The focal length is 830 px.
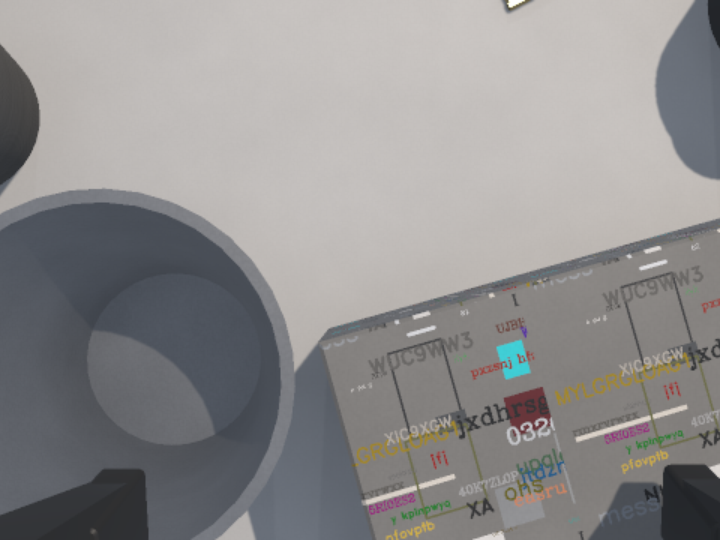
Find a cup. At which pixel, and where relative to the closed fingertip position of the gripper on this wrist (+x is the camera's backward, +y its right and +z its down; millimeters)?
[102,363], offset (-101, -87, -16)

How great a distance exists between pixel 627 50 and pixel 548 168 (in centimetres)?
4.8

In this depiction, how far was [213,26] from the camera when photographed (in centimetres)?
26.8

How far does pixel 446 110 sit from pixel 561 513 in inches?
5.63

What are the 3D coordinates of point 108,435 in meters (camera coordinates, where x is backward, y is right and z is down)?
(-0.250, -0.074, 0.049)

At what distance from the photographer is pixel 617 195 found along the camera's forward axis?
268 millimetres

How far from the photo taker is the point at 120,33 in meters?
0.27

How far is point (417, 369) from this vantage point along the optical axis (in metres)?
0.17

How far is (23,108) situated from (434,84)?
0.408 feet

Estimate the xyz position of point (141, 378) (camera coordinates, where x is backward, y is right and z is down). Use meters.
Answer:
(-0.259, -0.067, 0.033)

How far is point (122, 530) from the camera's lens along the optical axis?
14.7 cm

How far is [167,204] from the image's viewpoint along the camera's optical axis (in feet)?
0.60

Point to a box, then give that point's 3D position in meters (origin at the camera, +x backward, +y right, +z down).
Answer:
(629, 381), at (-0.170, 0.056, 0.023)

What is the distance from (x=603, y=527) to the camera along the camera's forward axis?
0.552 ft

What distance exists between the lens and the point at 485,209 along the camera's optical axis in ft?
0.88
